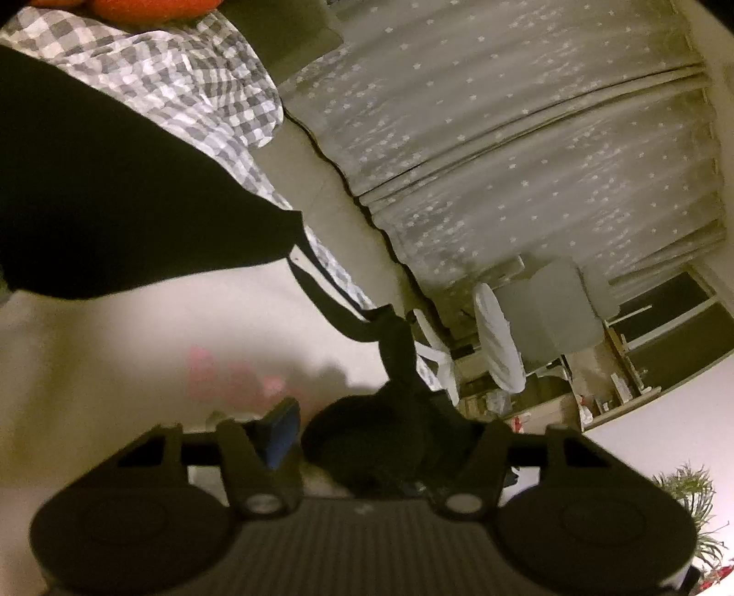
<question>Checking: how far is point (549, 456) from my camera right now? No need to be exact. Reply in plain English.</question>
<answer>It's 7 centimeters away.</answer>
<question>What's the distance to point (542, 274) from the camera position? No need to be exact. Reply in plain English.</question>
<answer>Approximately 156 centimeters.</answer>
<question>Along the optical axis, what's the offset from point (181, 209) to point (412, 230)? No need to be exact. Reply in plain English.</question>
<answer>168 centimeters behind.</answer>
